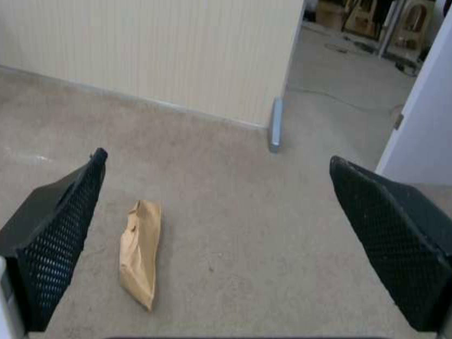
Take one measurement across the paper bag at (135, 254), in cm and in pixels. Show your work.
Physical span ≈ 7.7 cm
Opposite edges: (119, 253), (157, 256)
Span in pixels = sqrt((157 - 119)^2 + (256 - 253)^2) = 38 px
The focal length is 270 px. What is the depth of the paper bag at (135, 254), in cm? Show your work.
Depth = focal length * physical span / span in pixels = 270 * 7.7 / 38 = 54.7 cm
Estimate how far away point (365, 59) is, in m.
2.508
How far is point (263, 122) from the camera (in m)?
1.099
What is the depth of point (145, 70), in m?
1.047
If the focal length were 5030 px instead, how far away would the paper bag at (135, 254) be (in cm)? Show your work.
Depth = focal length * physical span / span in pixels = 5030 * 7.7 / 38 = 1019.2 cm
